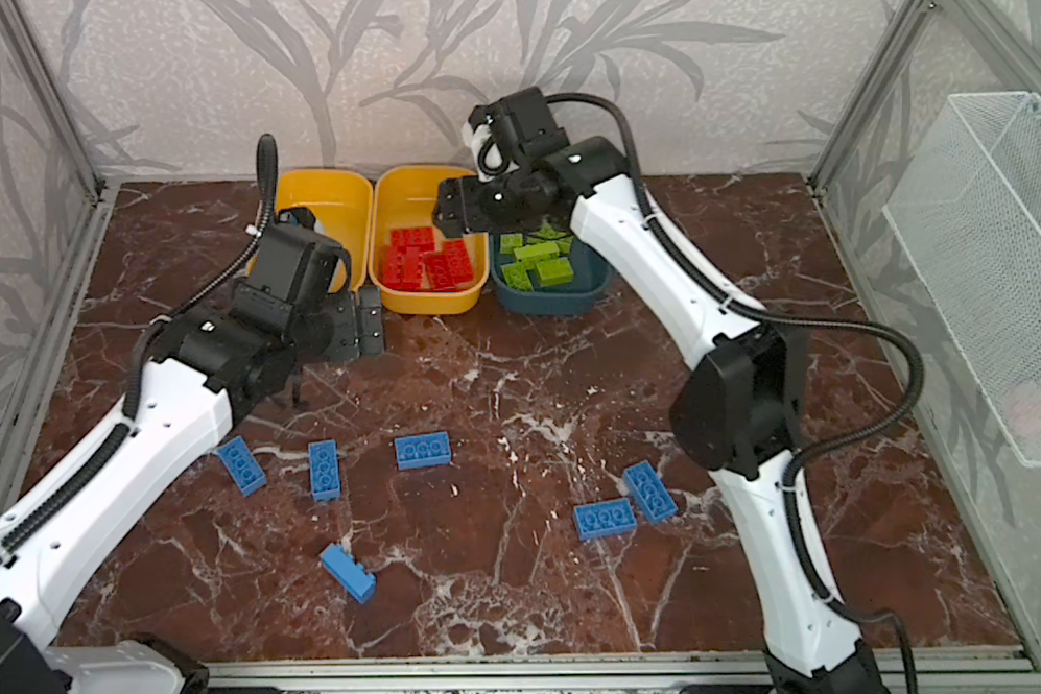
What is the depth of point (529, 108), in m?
0.759
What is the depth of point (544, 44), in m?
1.090
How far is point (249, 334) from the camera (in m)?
0.561
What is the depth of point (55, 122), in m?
1.131
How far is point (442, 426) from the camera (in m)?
0.962
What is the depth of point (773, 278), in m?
1.112
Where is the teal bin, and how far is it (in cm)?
(571, 300), 107.7 cm
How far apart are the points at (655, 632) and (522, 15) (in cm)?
77.2
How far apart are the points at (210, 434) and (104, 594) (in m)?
0.448
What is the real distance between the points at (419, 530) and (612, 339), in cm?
36.8
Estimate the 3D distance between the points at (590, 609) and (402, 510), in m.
0.231
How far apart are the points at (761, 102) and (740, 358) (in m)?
0.723
